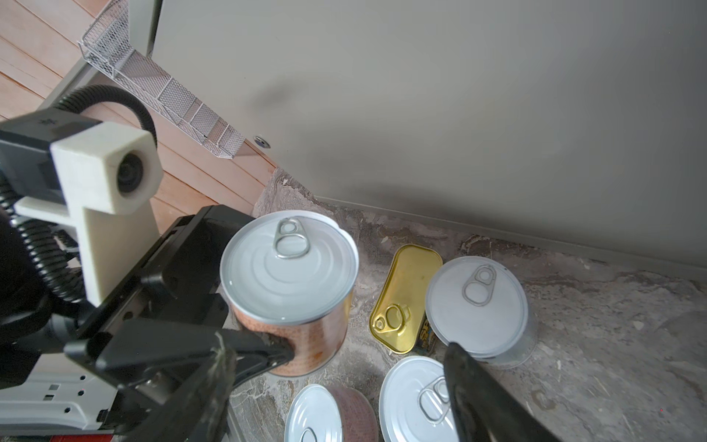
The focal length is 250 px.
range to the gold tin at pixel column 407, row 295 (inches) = 10
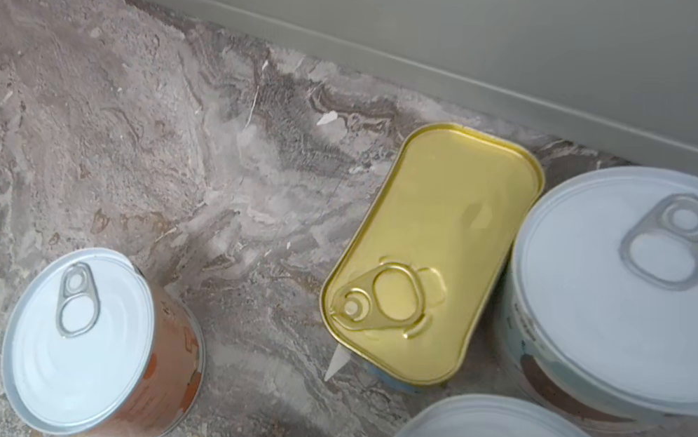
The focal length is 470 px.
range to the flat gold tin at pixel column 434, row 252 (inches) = 8
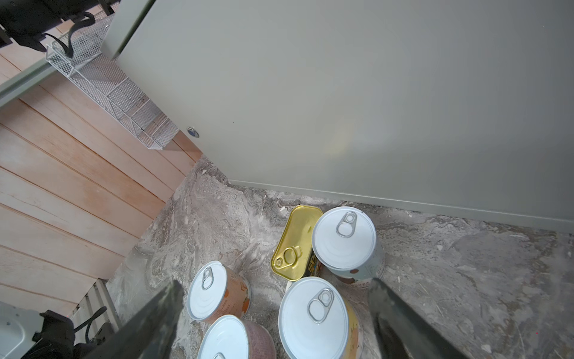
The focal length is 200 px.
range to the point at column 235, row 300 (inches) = 11
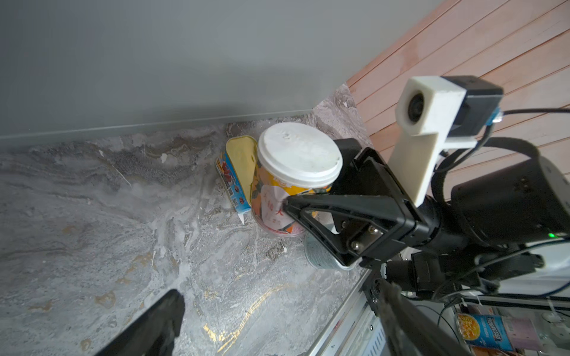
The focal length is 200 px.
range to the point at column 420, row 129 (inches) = 5
